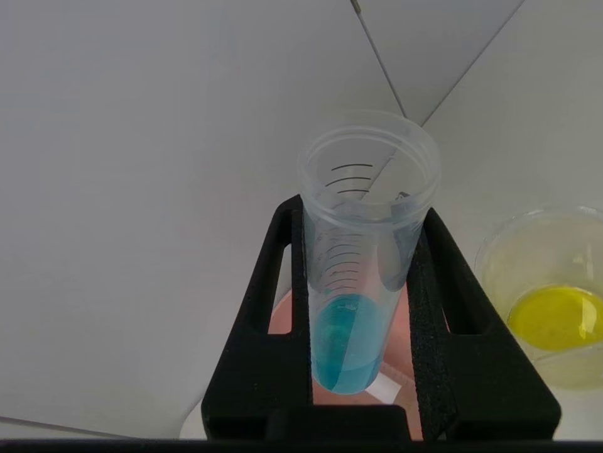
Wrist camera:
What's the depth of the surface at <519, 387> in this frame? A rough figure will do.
0.07 m
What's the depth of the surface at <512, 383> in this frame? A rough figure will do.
0.07 m
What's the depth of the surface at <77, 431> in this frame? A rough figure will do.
0.33 m
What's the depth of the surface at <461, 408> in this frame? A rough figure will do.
0.06 m
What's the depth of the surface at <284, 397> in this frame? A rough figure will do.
0.07 m
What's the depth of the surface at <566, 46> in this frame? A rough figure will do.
0.39 m
